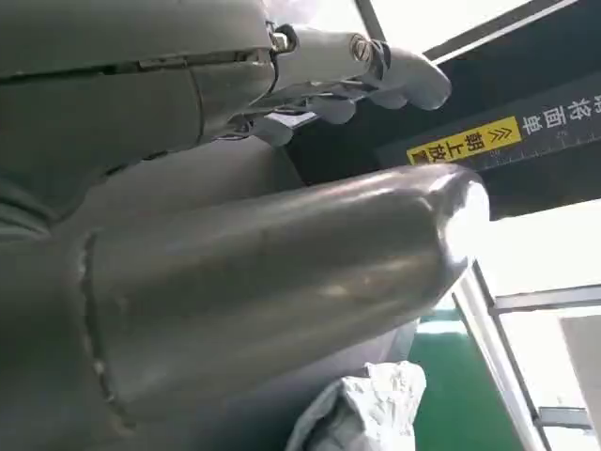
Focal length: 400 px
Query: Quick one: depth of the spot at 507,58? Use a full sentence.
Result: In camera coordinates, the spot at 507,58 has a depth of 236mm.
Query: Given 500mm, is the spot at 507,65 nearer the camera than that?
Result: yes
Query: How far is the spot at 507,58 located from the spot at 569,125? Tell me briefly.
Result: Straight-line distance, the spot at 507,58 to the spot at 569,125: 57mm.
